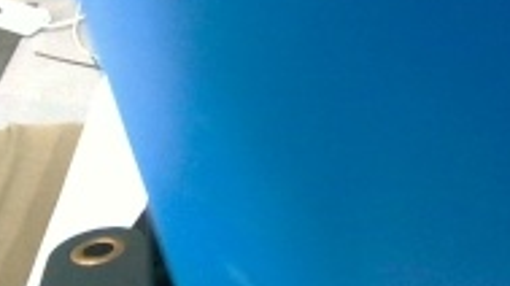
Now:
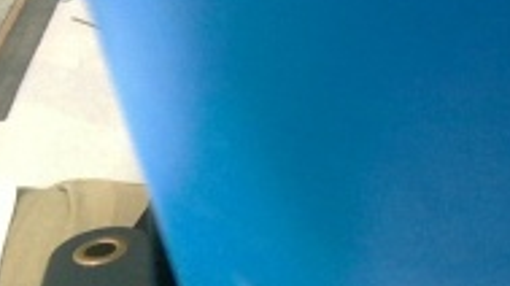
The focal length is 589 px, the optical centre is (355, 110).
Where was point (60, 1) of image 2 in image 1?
[23, 38]
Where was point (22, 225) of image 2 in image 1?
out of view
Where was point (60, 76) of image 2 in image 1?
[21, 108]
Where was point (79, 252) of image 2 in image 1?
on the gripper
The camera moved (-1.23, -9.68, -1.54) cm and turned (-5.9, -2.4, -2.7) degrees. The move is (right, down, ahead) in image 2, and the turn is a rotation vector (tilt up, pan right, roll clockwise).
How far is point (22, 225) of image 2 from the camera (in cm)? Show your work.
Match in image 1: out of view, so can't triangulate
Depth by eye ≈ 38.1 cm
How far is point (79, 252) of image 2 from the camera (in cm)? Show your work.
Match in image 1: it moves with the camera, so can't triangulate
Depth by eye ≈ 8.0 cm
